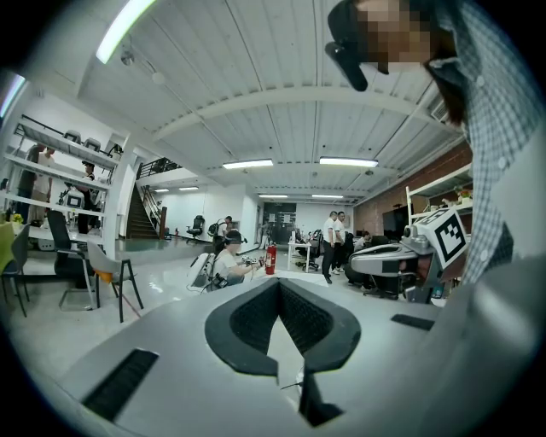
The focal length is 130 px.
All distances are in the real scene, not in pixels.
the spot at pixel [172, 295] to the spot at pixel [345, 181] straight line - 5.2 m
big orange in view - nope
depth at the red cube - not in frame
distance camera to the spot at pixel [314, 106] - 1.5 m
